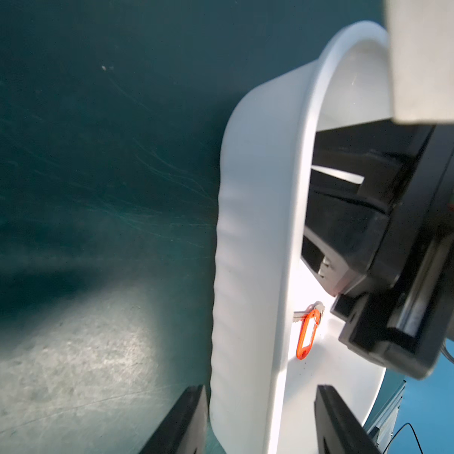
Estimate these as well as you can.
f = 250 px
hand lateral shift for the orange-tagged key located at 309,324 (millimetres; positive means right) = +43
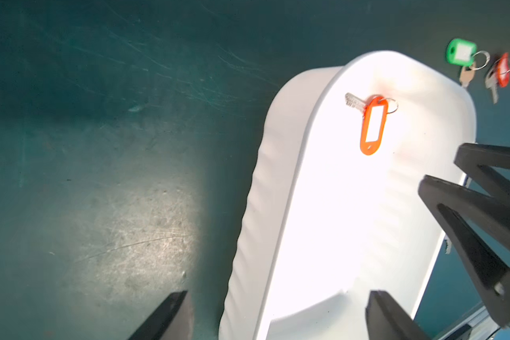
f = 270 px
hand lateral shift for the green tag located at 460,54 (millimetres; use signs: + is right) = +177
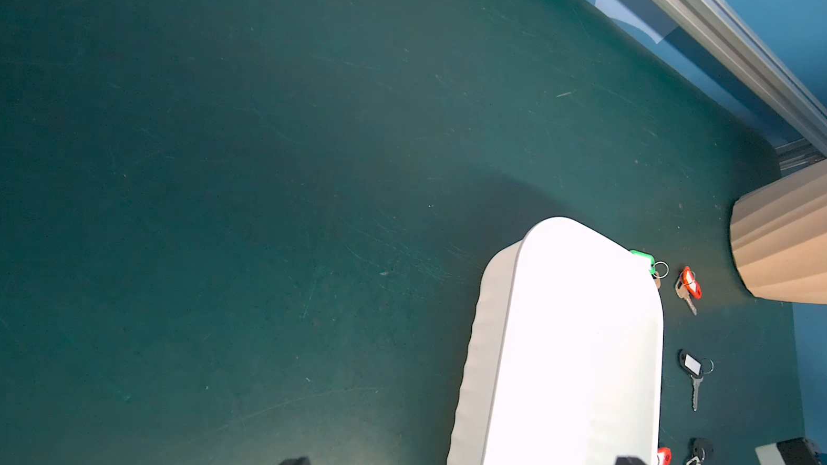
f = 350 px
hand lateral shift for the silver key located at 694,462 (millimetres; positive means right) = +262
